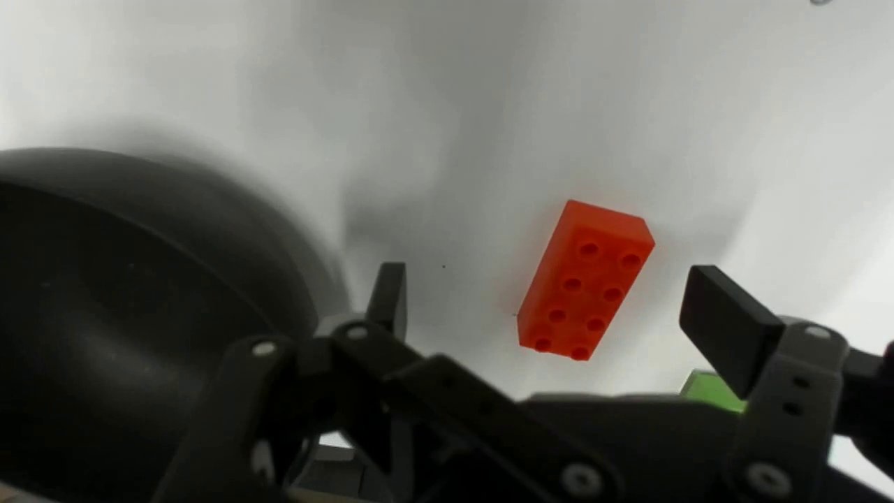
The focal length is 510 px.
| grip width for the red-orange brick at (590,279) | 4 cm. |
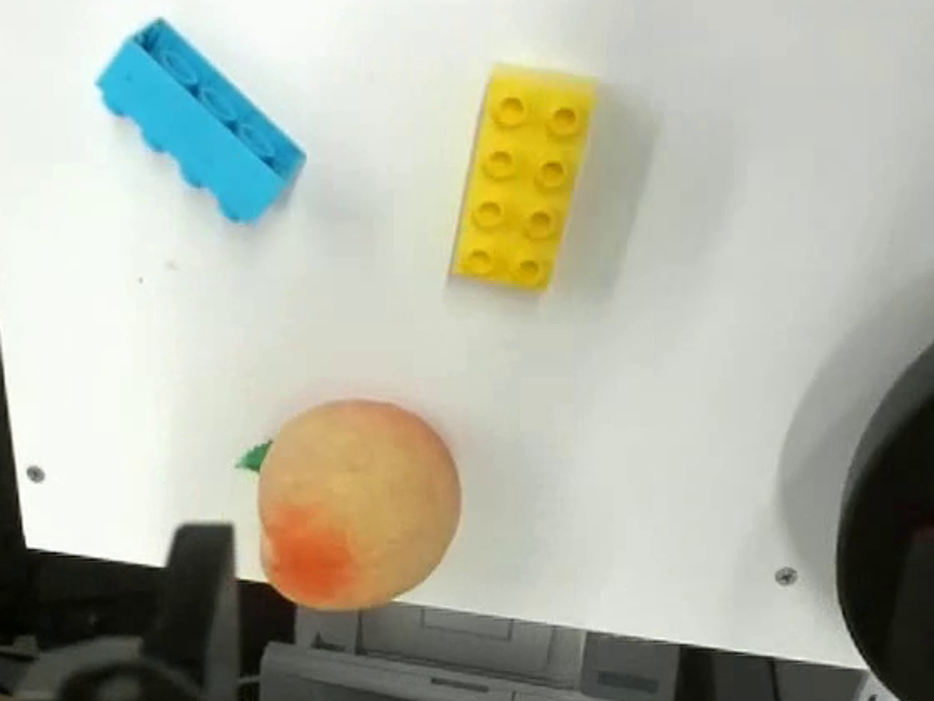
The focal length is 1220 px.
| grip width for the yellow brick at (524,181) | 3 cm. |
